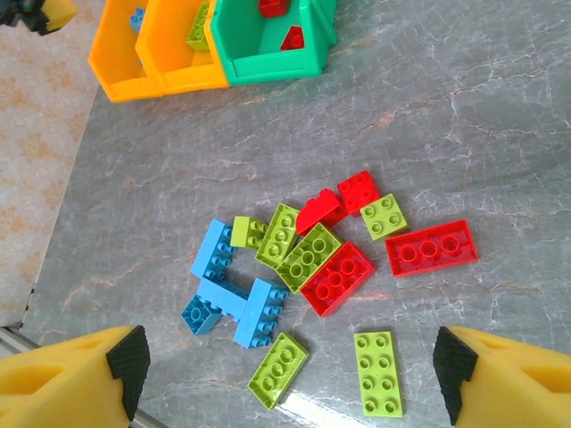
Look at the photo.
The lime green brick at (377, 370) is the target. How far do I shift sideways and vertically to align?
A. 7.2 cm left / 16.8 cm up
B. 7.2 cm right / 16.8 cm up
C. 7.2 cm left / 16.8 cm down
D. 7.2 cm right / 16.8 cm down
D
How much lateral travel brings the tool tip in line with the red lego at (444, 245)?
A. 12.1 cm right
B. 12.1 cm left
A
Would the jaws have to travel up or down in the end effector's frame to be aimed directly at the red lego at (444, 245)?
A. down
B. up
A
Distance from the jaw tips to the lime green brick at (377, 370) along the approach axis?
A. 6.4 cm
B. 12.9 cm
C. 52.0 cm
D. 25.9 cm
B
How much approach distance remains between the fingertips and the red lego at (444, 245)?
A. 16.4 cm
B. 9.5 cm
A
